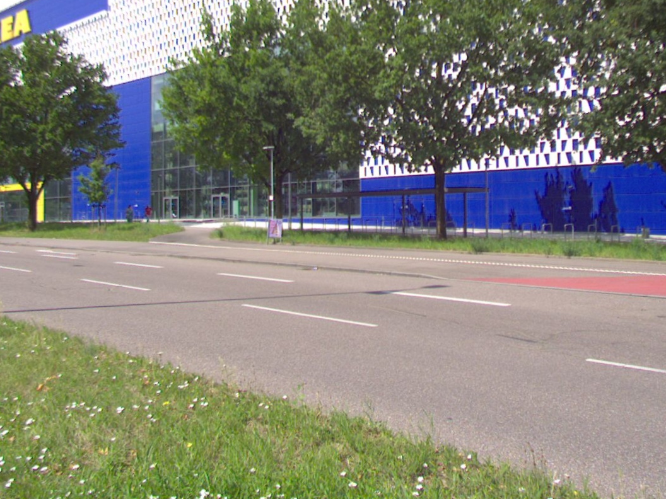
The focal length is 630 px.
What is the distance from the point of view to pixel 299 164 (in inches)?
1401

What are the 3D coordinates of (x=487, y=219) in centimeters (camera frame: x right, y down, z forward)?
(1054, -198, 4225)

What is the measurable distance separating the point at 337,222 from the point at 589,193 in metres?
20.5

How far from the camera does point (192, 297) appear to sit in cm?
1218

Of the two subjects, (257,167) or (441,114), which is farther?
(257,167)

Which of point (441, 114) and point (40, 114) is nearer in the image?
point (441, 114)

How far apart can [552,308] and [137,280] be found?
978cm

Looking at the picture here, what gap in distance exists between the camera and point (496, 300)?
38.8ft

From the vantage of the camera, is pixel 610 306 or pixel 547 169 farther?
pixel 547 169

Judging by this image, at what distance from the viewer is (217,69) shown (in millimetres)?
38634

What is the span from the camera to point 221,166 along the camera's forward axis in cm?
3964

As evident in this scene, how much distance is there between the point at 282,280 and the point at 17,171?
43.4 metres

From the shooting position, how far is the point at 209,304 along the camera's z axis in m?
11.1

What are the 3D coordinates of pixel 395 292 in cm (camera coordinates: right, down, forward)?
(134, 88, 1339)

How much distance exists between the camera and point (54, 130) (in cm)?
4646

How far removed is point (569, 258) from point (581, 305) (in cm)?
925

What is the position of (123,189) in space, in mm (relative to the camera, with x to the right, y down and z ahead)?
(-23196, -6556, 71907)

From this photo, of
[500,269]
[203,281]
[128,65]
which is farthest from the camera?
[128,65]

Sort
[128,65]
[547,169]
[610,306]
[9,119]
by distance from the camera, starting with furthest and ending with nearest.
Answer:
[128,65] → [9,119] → [547,169] → [610,306]

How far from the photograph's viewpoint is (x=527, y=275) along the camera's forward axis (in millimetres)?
16647

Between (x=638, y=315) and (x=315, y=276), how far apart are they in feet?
30.2

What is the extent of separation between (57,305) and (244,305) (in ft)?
9.78

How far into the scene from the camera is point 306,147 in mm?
33267
